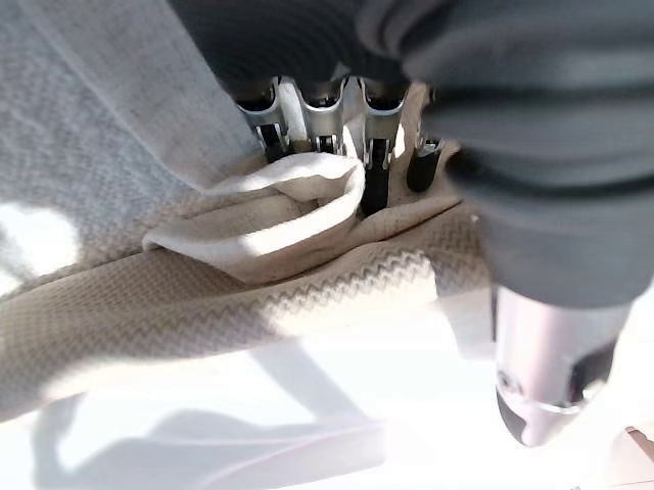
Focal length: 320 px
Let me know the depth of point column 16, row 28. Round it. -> 4 inches
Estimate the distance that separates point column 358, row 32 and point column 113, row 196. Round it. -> 4 inches
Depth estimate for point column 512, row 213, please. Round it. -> 2 inches
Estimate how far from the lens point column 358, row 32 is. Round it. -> 2 inches
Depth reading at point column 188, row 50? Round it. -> 4 inches
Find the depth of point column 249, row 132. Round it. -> 4 inches
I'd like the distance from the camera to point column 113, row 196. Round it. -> 4 inches
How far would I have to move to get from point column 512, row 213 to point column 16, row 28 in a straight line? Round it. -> 6 inches
